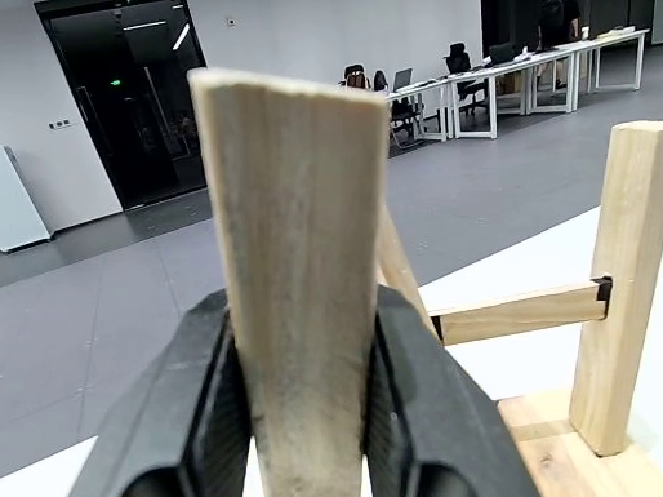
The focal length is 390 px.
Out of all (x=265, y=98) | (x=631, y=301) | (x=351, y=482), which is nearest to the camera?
(x=265, y=98)

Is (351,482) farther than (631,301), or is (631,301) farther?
(631,301)

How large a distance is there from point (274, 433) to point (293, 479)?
0.014 metres

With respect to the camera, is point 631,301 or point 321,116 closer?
point 321,116

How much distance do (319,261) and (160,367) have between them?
0.030 meters

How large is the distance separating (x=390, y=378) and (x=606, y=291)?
23.5 centimetres

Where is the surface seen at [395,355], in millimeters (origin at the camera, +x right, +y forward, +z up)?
(10, 62, -17)

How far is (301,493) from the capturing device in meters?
0.078

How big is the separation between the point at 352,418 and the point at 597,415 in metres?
0.290

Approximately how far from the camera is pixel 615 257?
0.748 ft

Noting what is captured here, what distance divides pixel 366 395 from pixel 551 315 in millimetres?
212

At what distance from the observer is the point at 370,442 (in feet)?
0.226

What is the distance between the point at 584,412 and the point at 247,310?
32.6 centimetres

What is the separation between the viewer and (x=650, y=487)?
0.257 m

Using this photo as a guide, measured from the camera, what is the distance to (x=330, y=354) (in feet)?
0.213

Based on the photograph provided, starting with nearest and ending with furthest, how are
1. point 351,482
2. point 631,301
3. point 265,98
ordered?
point 265,98
point 351,482
point 631,301

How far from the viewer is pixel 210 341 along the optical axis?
0.064 meters

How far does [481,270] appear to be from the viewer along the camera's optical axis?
605 mm

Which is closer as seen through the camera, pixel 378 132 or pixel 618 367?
pixel 378 132

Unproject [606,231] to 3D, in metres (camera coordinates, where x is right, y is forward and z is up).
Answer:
(0.161, 0.231, 0.009)

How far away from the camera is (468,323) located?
0.236 metres

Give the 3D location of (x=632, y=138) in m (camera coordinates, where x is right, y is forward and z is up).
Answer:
(0.152, 0.204, 0.055)

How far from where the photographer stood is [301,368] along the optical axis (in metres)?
0.066
